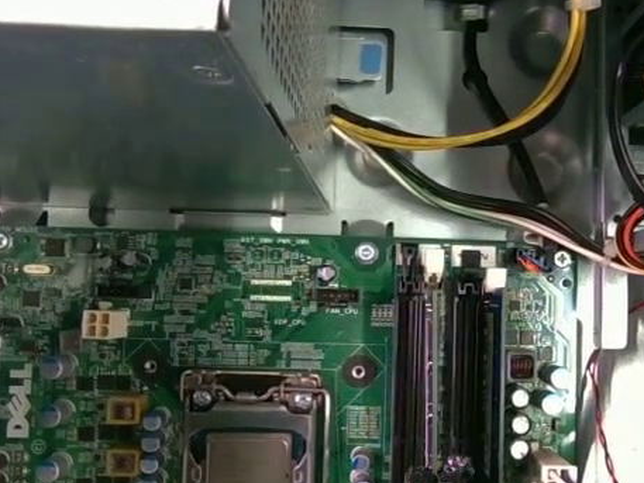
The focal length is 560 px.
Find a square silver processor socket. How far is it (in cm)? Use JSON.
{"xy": [248, 462], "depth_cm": 19.6}
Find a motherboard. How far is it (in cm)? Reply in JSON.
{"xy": [179, 399], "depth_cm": 19.8}
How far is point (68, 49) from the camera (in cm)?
7.1
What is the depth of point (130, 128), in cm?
10.6
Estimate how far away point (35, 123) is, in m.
0.10
